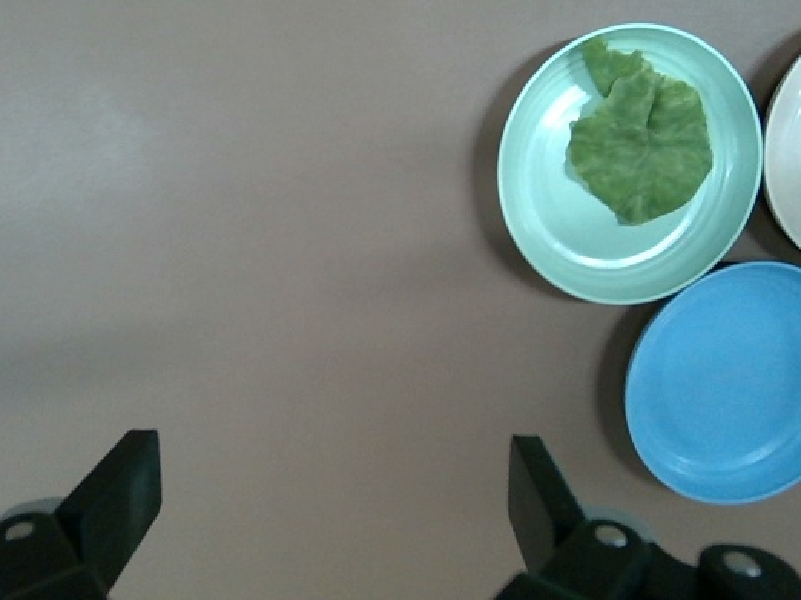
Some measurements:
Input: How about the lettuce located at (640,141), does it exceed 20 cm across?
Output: No
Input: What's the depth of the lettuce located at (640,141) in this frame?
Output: 423 mm
